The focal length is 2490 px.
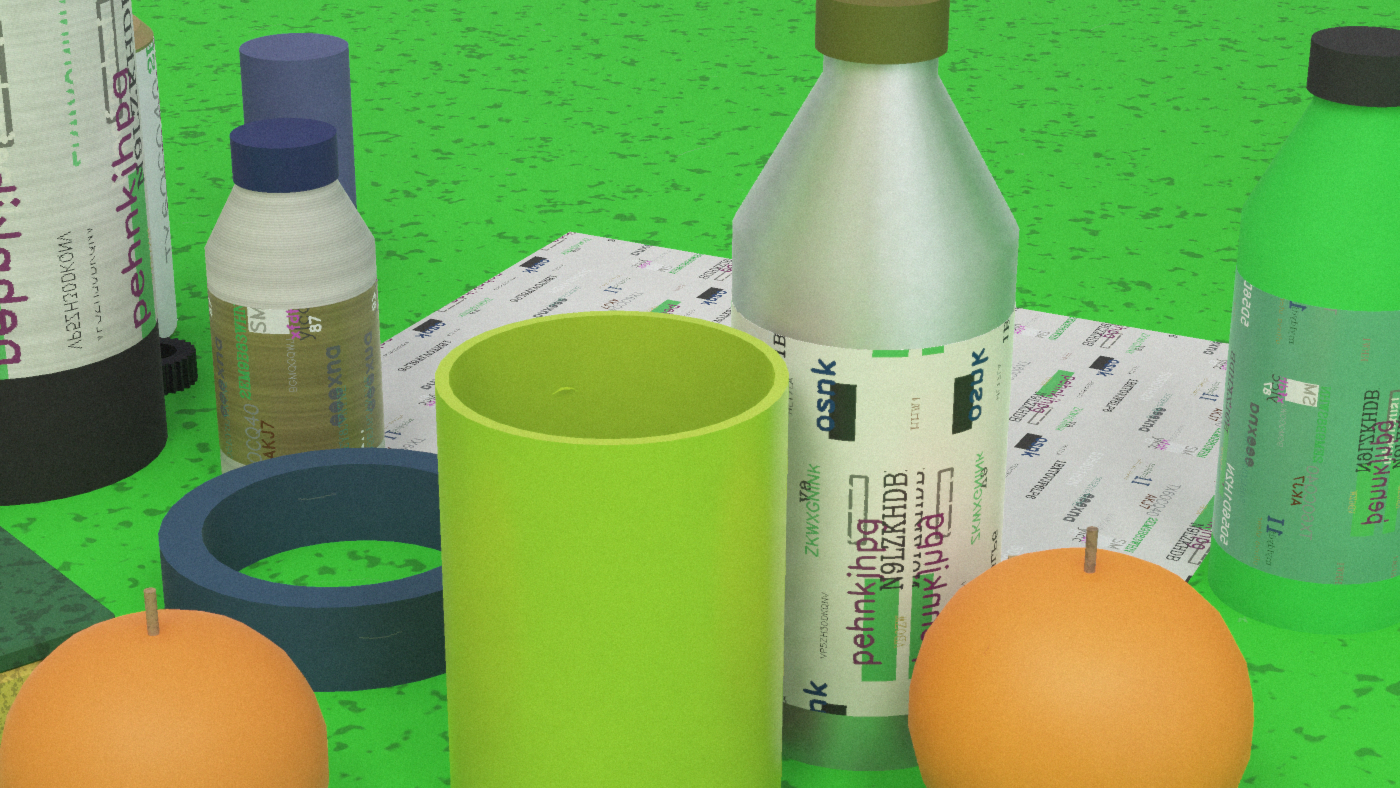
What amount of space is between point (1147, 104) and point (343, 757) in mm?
639

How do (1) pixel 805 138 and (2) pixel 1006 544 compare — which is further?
(2) pixel 1006 544

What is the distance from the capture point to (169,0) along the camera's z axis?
1.30m

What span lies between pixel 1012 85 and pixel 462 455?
68.1 centimetres

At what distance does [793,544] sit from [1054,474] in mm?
195

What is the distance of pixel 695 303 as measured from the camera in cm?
88.9

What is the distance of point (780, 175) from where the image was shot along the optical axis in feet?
1.85

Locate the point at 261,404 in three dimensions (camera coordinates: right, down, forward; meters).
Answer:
(-0.125, 0.003, 0.713)

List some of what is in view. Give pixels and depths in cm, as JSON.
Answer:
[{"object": "bottle", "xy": [879, 369], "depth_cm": 55.7}]

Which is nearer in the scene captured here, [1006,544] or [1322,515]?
[1322,515]

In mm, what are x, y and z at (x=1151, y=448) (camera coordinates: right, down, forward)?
(140, 17, 773)

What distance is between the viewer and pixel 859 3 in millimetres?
546

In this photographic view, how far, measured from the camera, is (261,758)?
0.51 meters

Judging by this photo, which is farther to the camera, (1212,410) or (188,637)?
(1212,410)

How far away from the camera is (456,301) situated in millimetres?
890

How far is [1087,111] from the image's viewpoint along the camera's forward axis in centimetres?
111.7

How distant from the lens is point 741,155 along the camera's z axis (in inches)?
41.49

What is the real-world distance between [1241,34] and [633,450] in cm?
81.5
